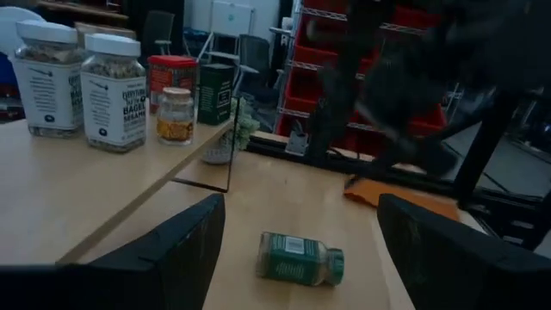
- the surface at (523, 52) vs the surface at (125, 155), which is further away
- the surface at (125, 155)
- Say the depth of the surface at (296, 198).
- 54.9 centimetres
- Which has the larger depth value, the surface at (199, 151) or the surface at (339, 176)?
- the surface at (339, 176)
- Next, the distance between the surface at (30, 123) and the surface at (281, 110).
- 184.4 centimetres
